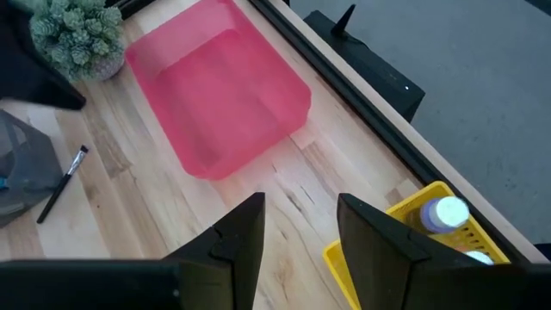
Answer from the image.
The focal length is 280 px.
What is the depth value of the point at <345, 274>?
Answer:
31.3 centimeters
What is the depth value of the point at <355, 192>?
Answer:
37.1 centimeters
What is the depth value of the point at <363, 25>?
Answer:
146.6 centimeters
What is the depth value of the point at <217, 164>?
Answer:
35.7 centimeters
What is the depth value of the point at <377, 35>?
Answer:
143.2 centimeters
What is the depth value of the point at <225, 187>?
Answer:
40.2 centimeters
